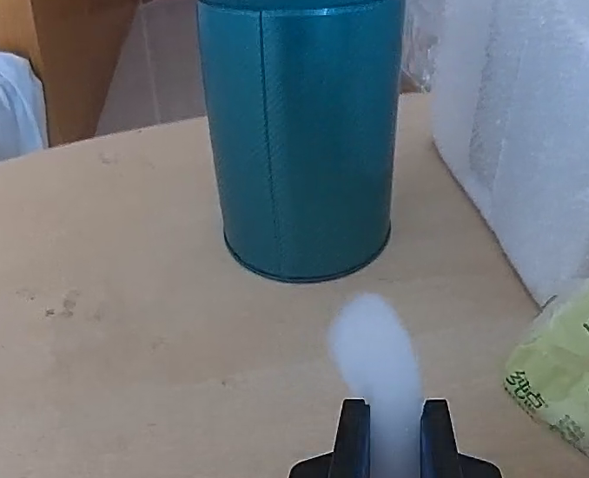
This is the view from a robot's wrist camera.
Measured from the camera, the farther of the spot at (421, 173) and the spot at (357, 165) is the spot at (421, 173).
Looking at the spot at (62, 36) and the spot at (120, 25), what sits nearer the lens is the spot at (62, 36).
The picture puts the spot at (416, 54) at a depth of 192.6 cm.
